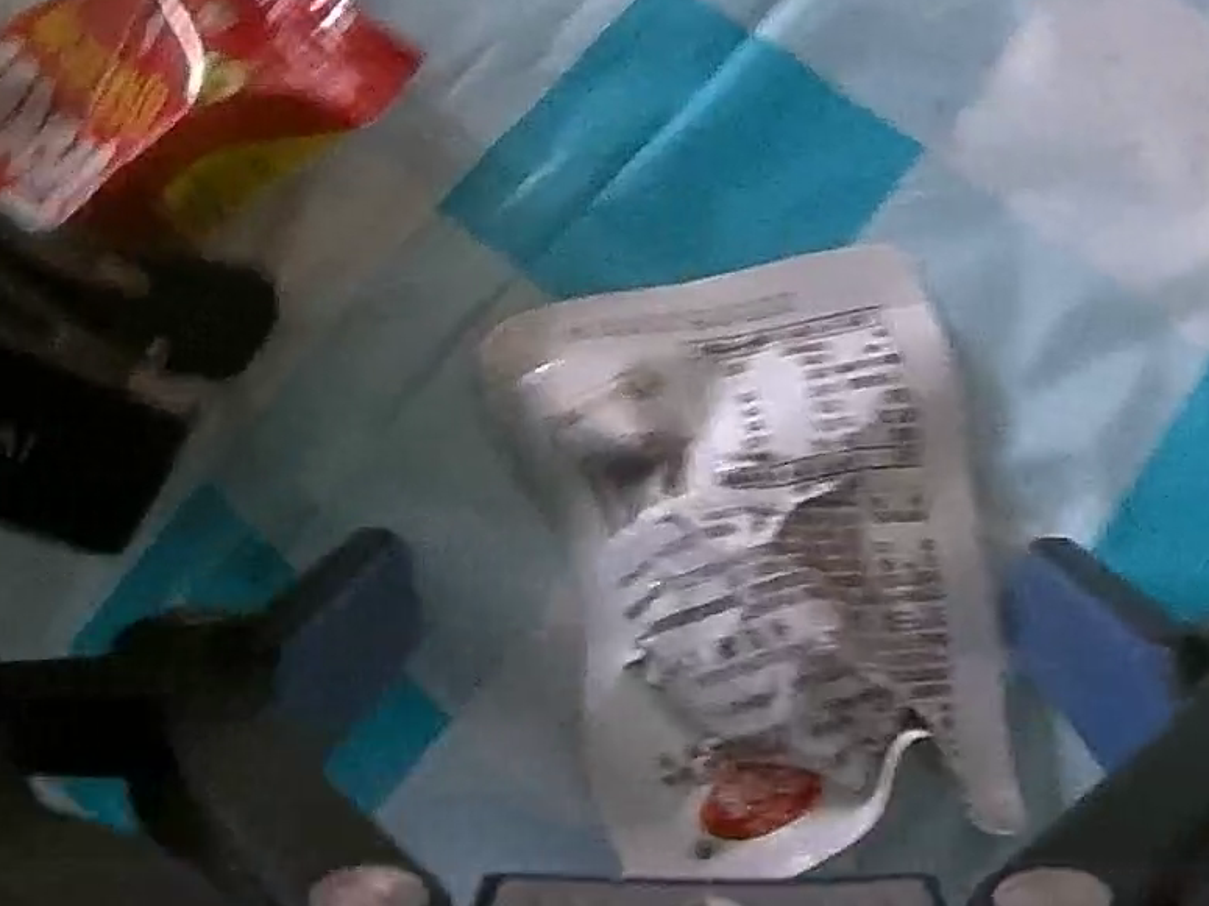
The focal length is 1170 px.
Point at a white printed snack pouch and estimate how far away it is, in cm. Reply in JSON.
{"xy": [777, 543], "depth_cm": 15.1}
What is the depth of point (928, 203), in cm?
17.8
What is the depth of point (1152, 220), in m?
0.176
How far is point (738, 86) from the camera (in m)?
0.186
